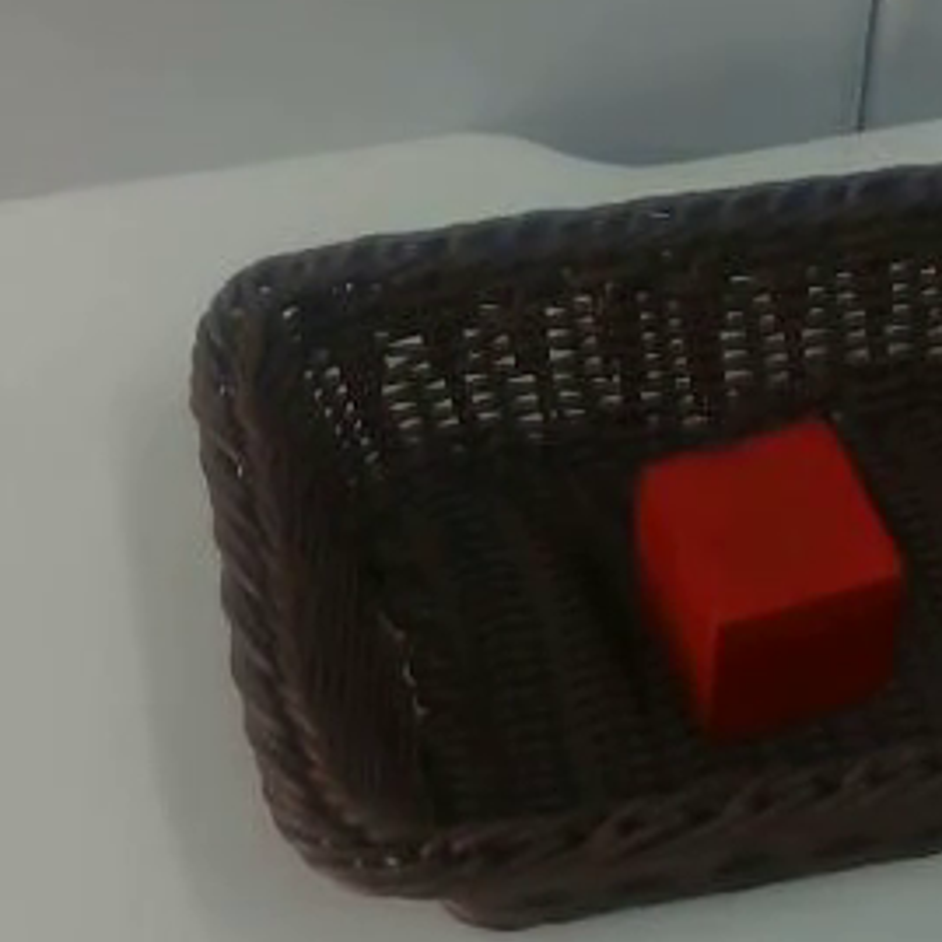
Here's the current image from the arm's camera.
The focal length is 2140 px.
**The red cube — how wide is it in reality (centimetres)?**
6.2

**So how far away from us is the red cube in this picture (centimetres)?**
49.3

